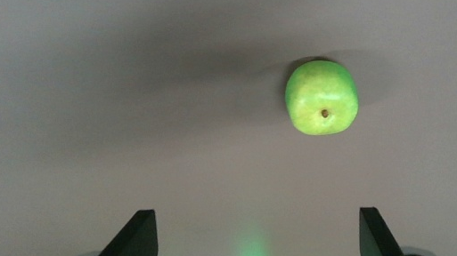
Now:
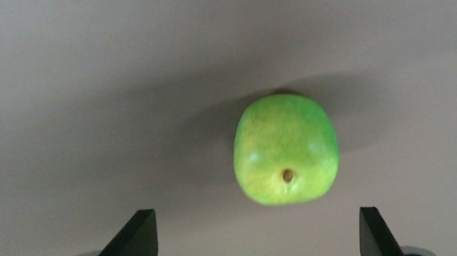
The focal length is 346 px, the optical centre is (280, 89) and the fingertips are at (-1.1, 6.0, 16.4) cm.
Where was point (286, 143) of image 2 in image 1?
[328, 90]
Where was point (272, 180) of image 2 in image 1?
[315, 115]
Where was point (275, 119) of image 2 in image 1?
[321, 75]
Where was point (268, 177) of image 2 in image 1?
[313, 113]
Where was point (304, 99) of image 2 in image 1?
[337, 64]
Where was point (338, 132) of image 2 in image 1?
[355, 91]
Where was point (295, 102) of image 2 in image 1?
[332, 65]
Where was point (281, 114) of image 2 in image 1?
[325, 71]
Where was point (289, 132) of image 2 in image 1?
[330, 83]
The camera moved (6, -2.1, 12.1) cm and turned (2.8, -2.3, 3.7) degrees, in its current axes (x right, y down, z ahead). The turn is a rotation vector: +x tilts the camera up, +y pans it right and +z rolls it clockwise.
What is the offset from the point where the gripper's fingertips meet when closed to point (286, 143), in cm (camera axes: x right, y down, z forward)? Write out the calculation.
In image 1: (328, 90)
Lens distortion: small
Corrected for the turn = (328, 90) rotated by (-2.8, 2.3, -3.7) degrees = (343, 103)
Disparity in x = 343 - 286 = 57 px
Pixels from centre = 343 - 280 = 63 px
Depth = (focal length × move right - pixels from centre × move ahead) / disparity = (346 × 6 - 63 × 12.1) / 57 = (2076 - 762.3) / 57 = 1313.7 / 57 = 23.0 cm
Right of the camera = (x - centre x) × depth / focal length = (286 - 280) × 23.0 / 346 = 0.4 cm
Down from the camera = (y - centre y) × depth / focal length = (143 - 89) × 23.0 / 346 = 3.6 cm
Offset = (right, down, depth) - fingertips = (0.4, 3.6, 23.0) - (-1.1, 6.0, 16.4) = (1.5, -2.4, 6.6) cm
Between the fingers? no
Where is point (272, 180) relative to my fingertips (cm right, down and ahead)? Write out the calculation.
In image 1: (315, 115)
Lens distortion: small
Corrected for the turn = (315, 115) rotated by (-2.8, 2.3, -3.7) degrees = (331, 129)
Disparity in x = 331 - 272 = 59 px
Pixels from centre = 331 - 280 = 51 px
Depth = (focal length × move right - pixels from centre × move ahead) / disparity = (346 × 6 - 51 × 12.1) / 59 = (2076 - 617.1) / 59 = 1458.9 / 59 = 24.7 cm
Right of the camera = (x - centre x) × depth / focal length = (272 - 280) × 24.7 / 346 = -0.6 cm
Down from the camera = (y - centre y) × depth / focal length = (180 - 89) × 24.7 / 346 = 6.5 cm
Offset = (right, down, depth) - fingertips = (-0.6, 6.5, 24.7) - (-1.1, 6.0, 16.4) = (0.5, 0.5, 8.3) cm
Between the fingers? no
